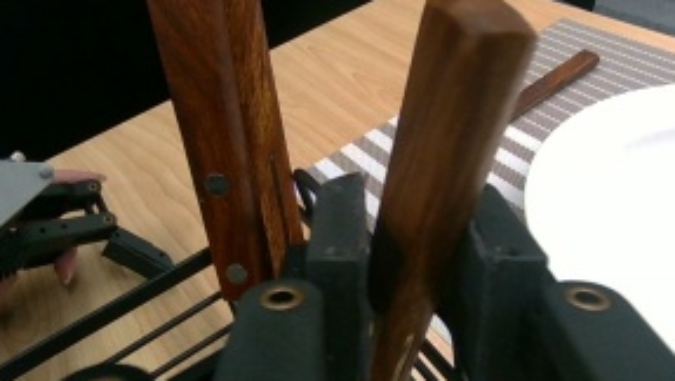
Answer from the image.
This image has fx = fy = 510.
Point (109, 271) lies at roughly 32.7 cm from the camera.
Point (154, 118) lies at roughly 45.4 cm from the camera.
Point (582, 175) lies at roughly 27.2 cm from the camera.
